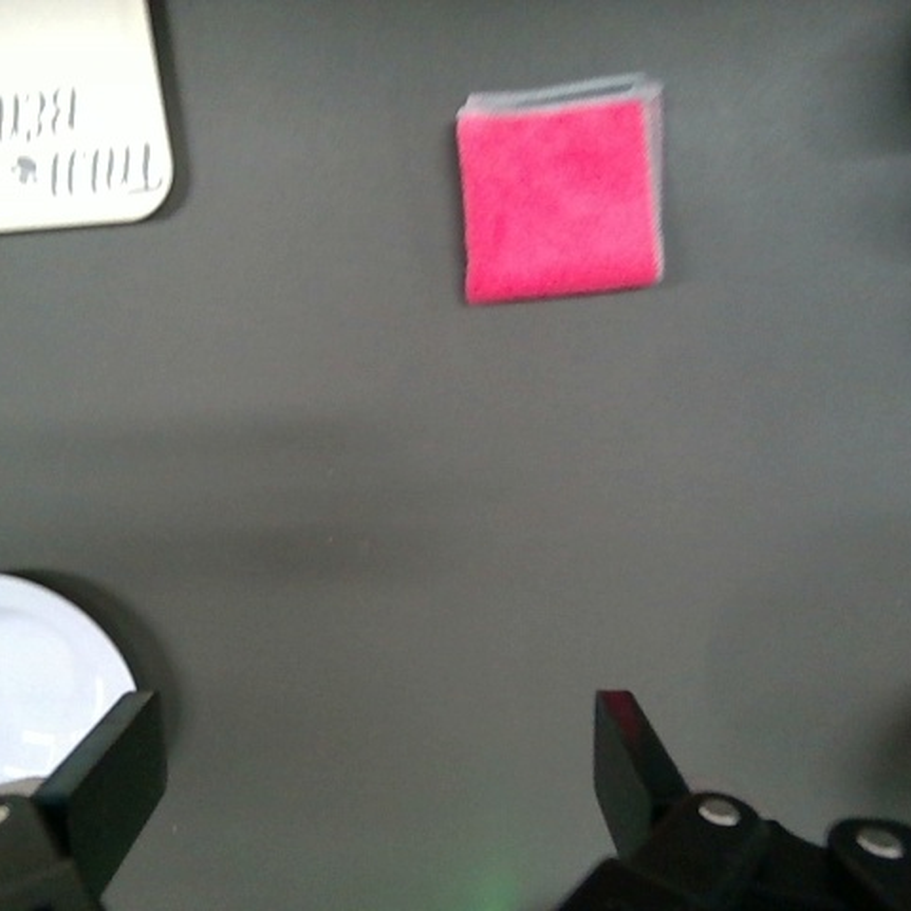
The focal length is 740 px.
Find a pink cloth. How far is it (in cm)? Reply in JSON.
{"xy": [557, 162], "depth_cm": 43.6}
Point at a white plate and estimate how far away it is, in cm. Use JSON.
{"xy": [0, 672], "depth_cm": 60.2}
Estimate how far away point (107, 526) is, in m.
0.563
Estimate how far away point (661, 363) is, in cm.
47.7
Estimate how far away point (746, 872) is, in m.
0.093
